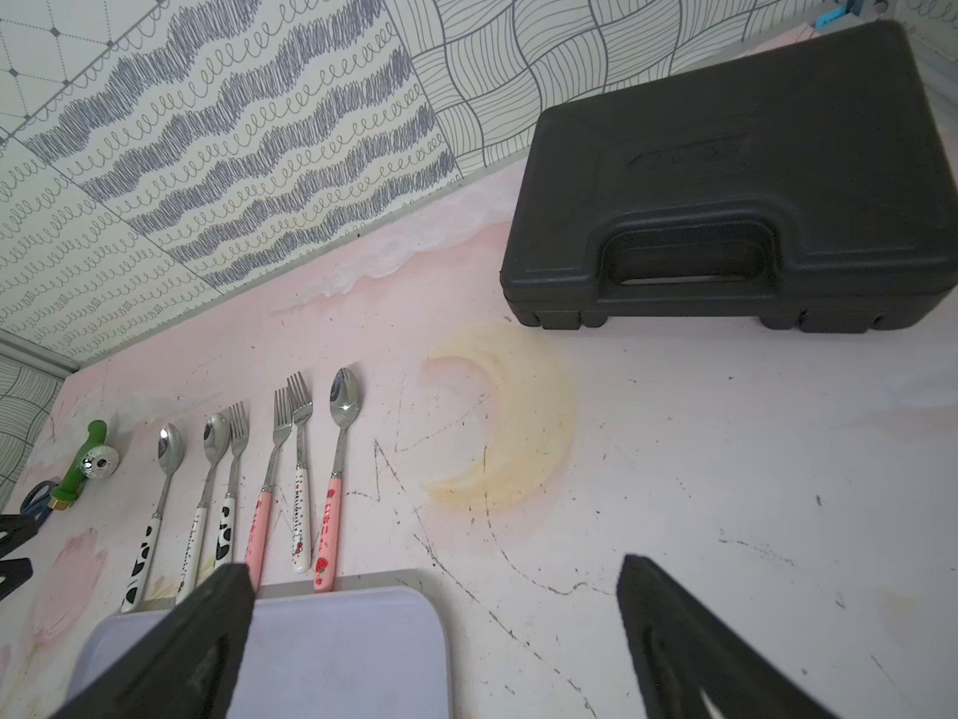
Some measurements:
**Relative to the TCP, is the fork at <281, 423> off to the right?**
No

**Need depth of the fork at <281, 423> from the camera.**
422 mm

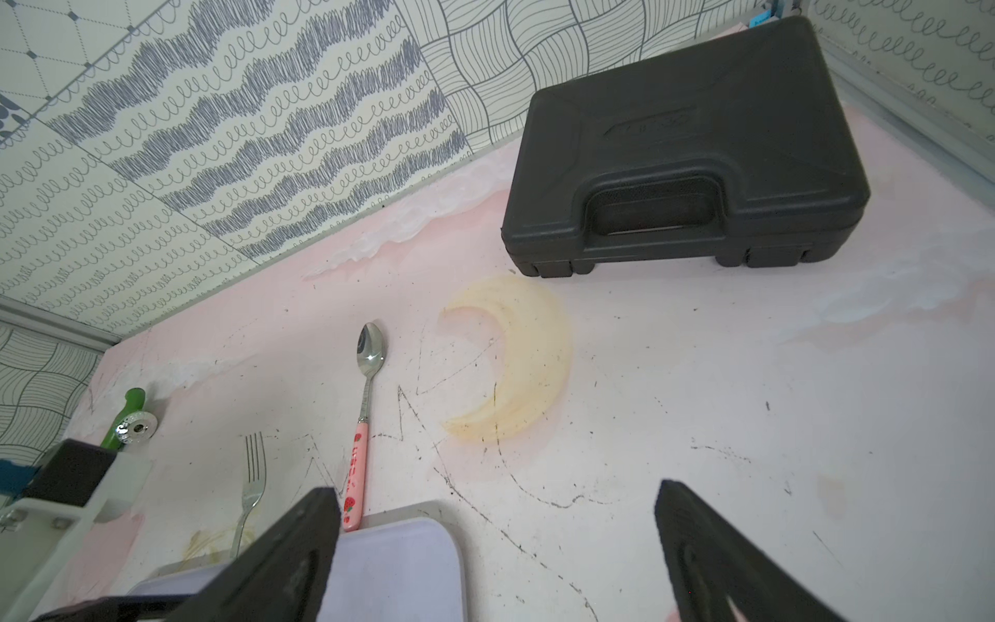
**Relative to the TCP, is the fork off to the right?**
No

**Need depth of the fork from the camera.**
354 mm

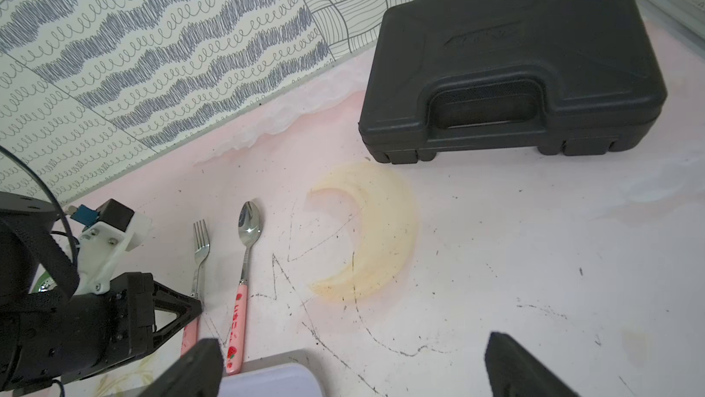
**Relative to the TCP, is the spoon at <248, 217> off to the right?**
No

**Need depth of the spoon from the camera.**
363 mm

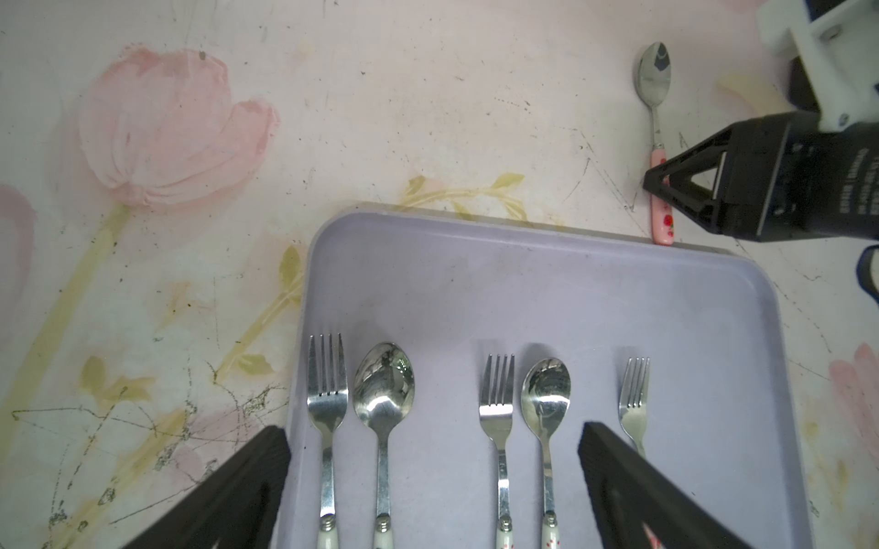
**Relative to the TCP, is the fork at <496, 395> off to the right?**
Yes

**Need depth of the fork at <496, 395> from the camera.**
212 mm

